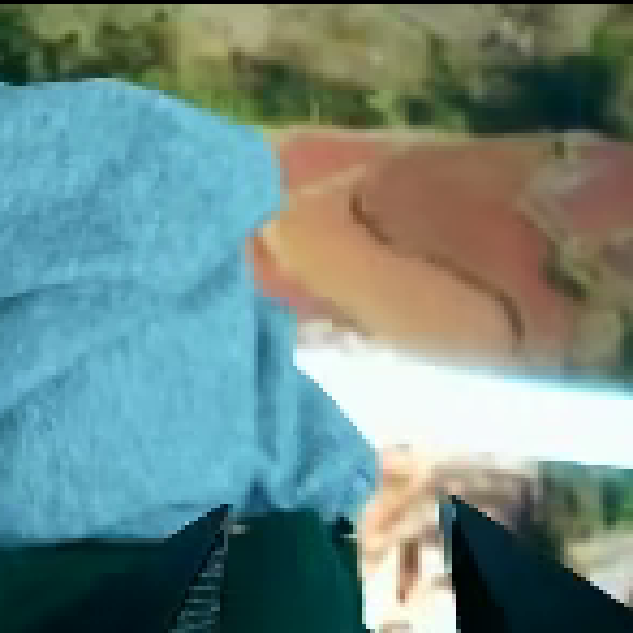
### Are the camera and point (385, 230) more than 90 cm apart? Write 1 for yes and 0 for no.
0

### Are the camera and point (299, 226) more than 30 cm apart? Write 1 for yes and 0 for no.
1

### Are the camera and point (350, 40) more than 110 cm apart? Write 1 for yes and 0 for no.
0

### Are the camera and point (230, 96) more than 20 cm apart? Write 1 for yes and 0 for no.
1

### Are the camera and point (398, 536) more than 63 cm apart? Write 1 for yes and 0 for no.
0

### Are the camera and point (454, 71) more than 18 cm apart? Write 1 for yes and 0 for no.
1

